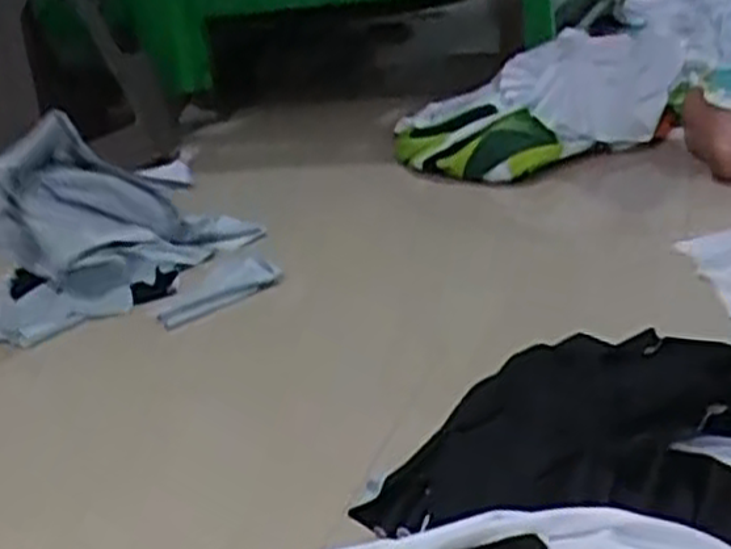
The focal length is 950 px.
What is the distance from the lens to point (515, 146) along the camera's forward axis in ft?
6.02

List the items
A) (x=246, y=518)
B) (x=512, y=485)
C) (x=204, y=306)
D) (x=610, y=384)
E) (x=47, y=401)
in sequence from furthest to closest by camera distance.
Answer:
(x=246, y=518) > (x=47, y=401) > (x=204, y=306) > (x=610, y=384) > (x=512, y=485)

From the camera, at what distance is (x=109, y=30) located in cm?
222.5

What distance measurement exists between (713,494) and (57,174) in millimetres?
982

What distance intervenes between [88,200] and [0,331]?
234mm

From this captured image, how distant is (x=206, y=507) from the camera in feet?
5.88

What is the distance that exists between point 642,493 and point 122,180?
3.008ft

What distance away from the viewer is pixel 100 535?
5.879 ft

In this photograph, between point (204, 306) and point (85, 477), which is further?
point (85, 477)

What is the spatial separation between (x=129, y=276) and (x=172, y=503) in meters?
0.56

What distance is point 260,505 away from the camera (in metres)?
1.80

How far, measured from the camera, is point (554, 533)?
690 millimetres

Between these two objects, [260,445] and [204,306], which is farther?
[260,445]

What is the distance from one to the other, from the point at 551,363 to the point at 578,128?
2.595ft

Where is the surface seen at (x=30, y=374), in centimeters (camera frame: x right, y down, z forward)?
(-56.0, 16.8, 161.7)

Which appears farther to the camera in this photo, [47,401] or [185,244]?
[47,401]

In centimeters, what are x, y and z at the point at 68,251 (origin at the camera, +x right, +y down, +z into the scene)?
(-42.7, -3.3, 138.8)

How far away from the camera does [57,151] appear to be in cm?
132.9

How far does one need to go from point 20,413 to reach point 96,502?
0.23 meters

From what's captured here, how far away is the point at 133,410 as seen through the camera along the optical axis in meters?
1.67

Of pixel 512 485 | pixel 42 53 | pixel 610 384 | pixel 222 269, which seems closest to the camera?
pixel 512 485

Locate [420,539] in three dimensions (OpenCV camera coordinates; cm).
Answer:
(4.2, 20.0, 72.1)

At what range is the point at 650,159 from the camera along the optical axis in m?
1.80
